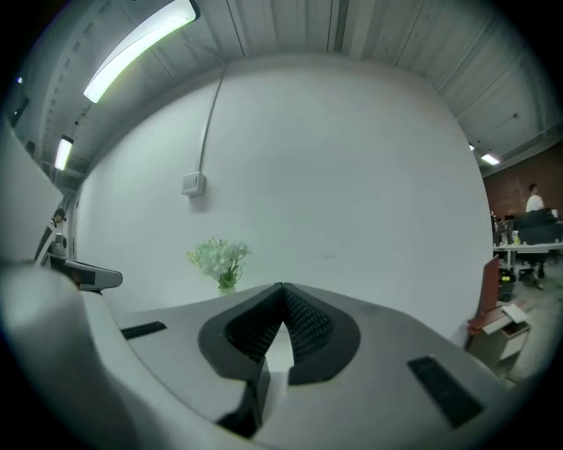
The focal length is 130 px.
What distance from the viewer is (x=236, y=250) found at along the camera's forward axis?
1.045 ft

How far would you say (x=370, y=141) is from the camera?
43.5 cm

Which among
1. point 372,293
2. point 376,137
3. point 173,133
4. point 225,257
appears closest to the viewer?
point 225,257

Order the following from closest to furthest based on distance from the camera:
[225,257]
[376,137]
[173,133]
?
[225,257]
[376,137]
[173,133]

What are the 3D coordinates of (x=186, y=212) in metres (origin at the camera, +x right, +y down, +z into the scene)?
(-0.408, -0.041, 0.479)

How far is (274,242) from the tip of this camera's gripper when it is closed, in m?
0.32

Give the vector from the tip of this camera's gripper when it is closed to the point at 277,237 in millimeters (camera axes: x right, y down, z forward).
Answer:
(-18, -2, 322)

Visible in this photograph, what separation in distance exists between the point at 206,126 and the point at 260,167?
42.3cm

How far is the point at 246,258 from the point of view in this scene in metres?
0.43

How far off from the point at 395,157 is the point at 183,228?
0.92 metres

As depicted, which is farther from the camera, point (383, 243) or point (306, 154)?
point (306, 154)

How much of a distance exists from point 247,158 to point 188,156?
0.32 m

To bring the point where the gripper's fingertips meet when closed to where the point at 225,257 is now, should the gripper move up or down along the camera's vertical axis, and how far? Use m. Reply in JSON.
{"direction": "down", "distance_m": 0.030}

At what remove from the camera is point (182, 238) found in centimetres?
46.7

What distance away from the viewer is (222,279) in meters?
0.31

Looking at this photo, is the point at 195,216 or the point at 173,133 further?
the point at 173,133

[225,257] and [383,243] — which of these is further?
[383,243]

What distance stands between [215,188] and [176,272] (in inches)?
15.64

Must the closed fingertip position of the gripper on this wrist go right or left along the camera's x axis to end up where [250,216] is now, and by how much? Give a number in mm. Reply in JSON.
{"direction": "left", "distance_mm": 113}

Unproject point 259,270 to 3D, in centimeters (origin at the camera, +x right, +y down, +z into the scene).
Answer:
(-8.7, 16.0, 42.2)

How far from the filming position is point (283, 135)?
18.56 inches

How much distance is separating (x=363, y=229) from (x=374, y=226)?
1.66 inches

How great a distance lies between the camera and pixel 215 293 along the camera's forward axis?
1.397 feet

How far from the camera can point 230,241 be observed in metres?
0.45

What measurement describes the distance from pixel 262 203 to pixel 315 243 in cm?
22.1

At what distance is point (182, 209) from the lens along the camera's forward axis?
1.583ft

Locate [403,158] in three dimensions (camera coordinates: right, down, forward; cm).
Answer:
(49.1, -26.4, 41.3)
